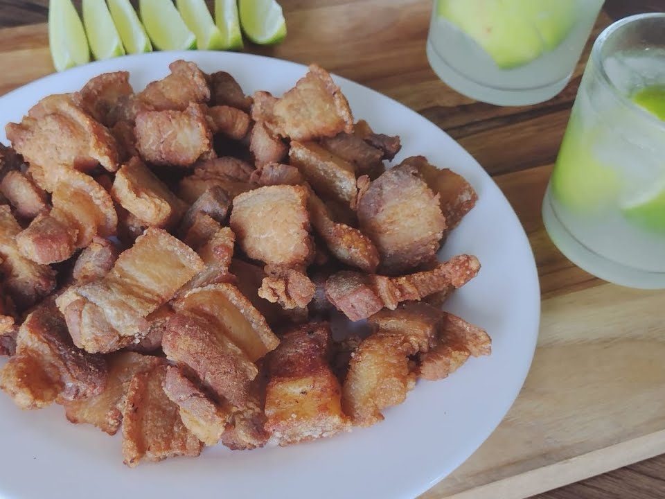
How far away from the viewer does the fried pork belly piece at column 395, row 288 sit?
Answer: ~411 millimetres
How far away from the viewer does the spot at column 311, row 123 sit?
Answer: ~453 millimetres
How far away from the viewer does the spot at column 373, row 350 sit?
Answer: ~403 millimetres
